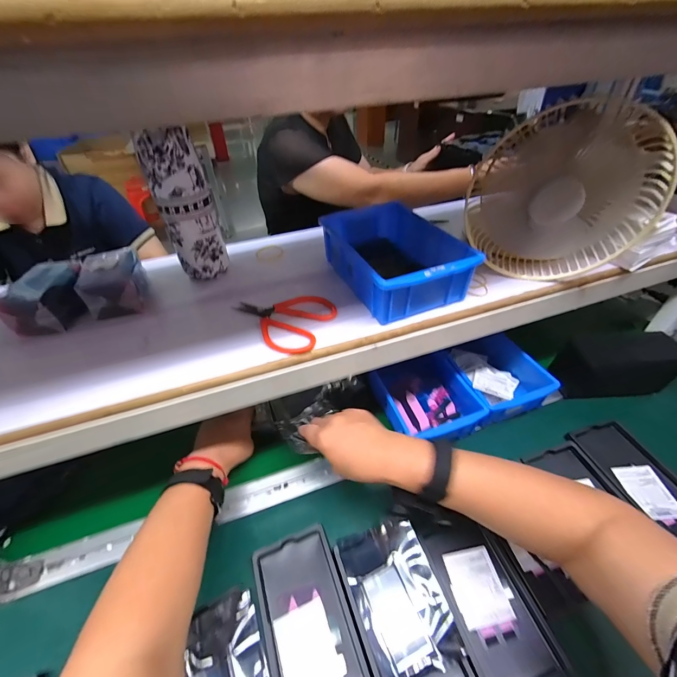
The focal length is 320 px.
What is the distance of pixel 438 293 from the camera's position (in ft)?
1.255

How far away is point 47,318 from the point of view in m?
0.373

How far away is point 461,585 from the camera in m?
0.378

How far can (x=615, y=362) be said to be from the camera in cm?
49.4

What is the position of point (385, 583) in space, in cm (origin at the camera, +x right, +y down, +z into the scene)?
(5.4, 28.4, 37.6)

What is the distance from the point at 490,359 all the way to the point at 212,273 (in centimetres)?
51.8

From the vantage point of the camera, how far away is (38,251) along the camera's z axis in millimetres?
777

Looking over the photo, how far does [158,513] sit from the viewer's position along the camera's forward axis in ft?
1.055

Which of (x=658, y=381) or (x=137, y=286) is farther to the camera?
(x=658, y=381)

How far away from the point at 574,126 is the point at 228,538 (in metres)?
0.630

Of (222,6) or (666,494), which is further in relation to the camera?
(666,494)

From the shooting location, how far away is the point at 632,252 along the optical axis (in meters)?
0.432

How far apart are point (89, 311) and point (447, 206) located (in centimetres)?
54.7

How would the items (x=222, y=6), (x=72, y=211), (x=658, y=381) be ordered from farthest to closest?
(x=72, y=211), (x=658, y=381), (x=222, y=6)

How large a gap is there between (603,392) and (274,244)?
60.0 centimetres

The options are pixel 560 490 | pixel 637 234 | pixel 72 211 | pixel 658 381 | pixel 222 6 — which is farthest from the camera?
pixel 72 211

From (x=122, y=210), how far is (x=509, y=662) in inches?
42.84

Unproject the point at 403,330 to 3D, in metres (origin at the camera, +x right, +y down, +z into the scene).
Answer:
(0.076, -0.009, 0.383)

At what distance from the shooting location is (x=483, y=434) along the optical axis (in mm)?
568

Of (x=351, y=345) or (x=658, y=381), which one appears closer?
(x=351, y=345)

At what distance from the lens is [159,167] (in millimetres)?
363

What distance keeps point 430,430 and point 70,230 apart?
36.57 inches

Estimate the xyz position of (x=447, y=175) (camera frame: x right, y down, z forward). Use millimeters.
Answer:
(220, -330, 657)
